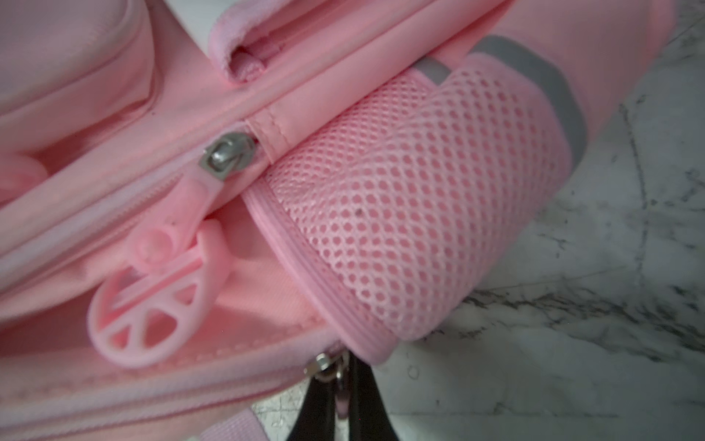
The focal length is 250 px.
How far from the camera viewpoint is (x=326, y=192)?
0.232ft

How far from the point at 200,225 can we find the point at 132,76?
0.062m

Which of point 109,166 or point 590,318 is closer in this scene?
point 109,166

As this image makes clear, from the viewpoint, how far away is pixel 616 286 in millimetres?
104

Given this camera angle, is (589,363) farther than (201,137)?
Yes

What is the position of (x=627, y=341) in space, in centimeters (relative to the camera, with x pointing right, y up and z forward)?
(11.4, -4.7, 10.0)

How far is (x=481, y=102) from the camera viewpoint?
0.222ft

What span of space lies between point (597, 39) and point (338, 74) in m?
0.079

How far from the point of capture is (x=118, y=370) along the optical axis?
6.4cm

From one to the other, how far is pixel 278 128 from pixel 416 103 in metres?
0.045

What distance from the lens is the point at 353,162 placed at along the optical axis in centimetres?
7.2

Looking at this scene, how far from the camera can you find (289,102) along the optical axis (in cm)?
7.6

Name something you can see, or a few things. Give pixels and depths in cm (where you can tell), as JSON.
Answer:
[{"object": "metal zipper slider", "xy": [324, 368], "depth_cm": 7.3}, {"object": "mesh side pocket", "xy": [401, 210]}]

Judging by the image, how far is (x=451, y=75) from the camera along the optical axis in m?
0.073

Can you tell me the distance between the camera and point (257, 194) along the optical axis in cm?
7.5

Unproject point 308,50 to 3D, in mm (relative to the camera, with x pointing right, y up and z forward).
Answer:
(-12, 49, 79)

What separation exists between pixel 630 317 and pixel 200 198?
0.541 ft
